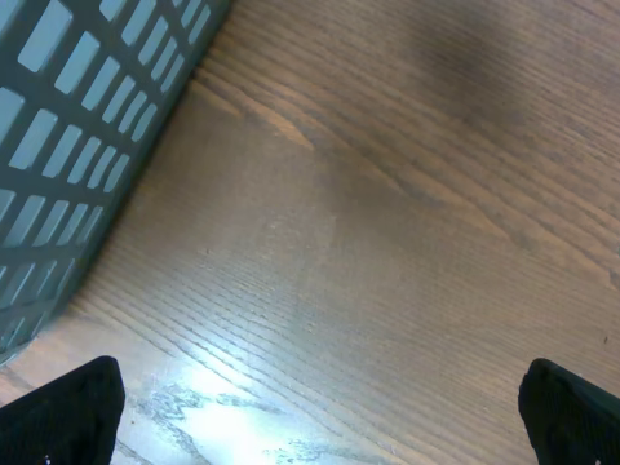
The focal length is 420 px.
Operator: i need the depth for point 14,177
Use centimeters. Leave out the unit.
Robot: 17.2
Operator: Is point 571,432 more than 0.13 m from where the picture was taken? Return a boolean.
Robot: false
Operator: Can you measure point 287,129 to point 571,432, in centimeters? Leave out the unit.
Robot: 27.5
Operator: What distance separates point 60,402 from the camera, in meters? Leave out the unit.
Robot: 0.078
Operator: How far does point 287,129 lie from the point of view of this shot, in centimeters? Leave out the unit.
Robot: 31.7
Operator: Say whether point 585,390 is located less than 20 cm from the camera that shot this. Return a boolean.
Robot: true
